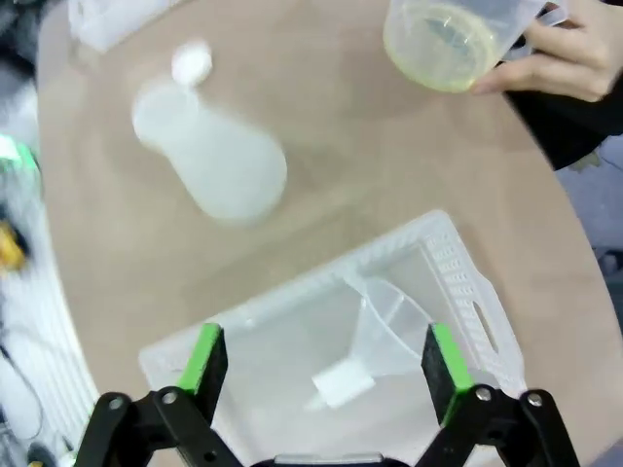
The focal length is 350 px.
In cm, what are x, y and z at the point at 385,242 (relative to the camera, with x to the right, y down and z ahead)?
(5.7, 0.3, 27.3)

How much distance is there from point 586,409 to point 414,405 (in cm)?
21.8

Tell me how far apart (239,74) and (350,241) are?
24.0 centimetres

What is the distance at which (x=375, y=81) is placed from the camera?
36.1 centimetres

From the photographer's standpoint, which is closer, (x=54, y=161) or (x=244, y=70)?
(x=244, y=70)

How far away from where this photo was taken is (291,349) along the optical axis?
0.338 m

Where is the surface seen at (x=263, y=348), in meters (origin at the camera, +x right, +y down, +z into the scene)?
(-0.050, 0.110, 0.342)

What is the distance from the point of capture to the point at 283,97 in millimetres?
374

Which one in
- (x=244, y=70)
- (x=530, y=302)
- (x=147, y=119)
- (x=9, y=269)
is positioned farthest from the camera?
(x=9, y=269)

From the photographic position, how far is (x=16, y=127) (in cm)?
56.0

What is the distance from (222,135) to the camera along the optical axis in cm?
24.7

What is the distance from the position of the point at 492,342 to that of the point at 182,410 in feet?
1.061

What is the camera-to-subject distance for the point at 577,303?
30.2cm

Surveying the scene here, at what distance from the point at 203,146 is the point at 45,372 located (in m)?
0.634

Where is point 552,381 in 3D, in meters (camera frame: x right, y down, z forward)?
(0.256, 0.152, 0.295)

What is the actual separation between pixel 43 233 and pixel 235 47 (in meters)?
0.532

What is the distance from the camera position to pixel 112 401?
0.084 m

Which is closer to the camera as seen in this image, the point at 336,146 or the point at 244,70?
the point at 336,146

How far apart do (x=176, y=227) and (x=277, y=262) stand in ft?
0.404

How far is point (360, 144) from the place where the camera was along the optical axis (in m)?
0.354

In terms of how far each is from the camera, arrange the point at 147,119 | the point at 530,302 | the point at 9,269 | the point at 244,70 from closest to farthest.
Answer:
the point at 147,119
the point at 530,302
the point at 244,70
the point at 9,269

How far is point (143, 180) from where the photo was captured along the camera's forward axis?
1.268 feet

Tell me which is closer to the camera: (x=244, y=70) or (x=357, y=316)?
(x=357, y=316)
